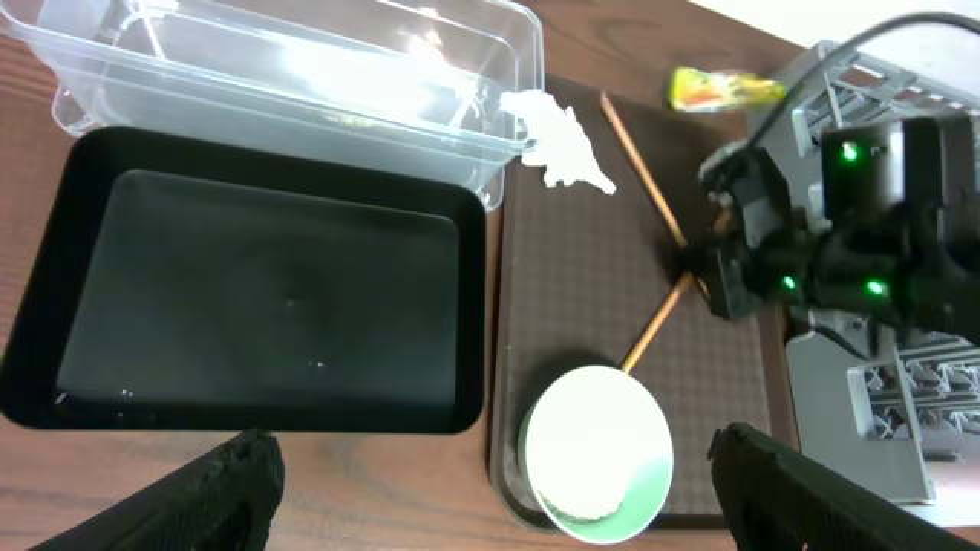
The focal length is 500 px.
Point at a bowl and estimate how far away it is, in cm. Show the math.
Location: (596, 450)
Opposite edges: (538, 501), (660, 409)
Span in pixels = sqrt((660 - 538)^2 + (501 - 409)^2) = 153 px
Actual span: about 11.3 cm
Distance = focal length * actual span / span in pixels = 500 * 11.3 / 153 = 36.9 cm
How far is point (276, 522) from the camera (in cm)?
31.5
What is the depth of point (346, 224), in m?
0.388
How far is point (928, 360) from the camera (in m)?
0.556
